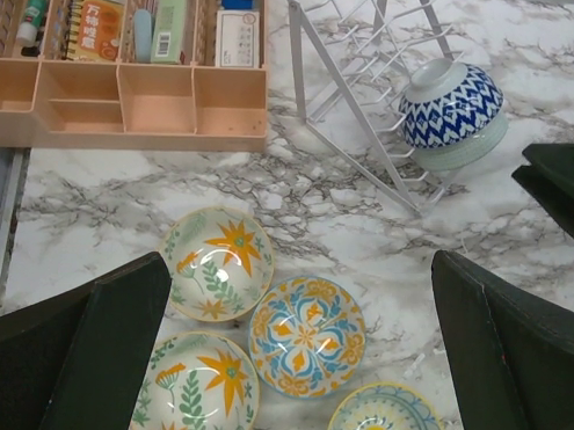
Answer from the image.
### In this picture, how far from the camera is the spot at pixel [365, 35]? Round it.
64 cm

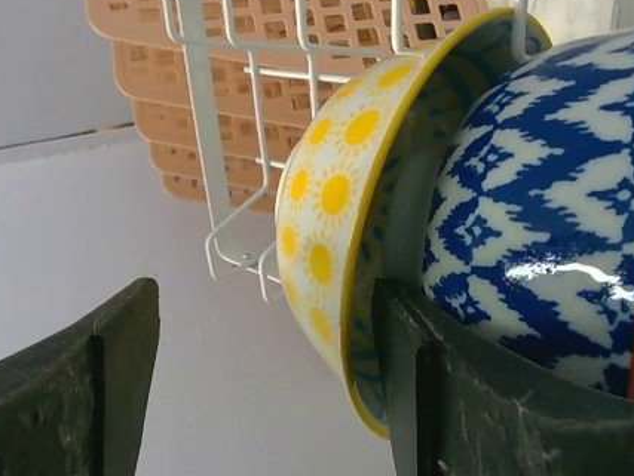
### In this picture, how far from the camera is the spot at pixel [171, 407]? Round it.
63 cm

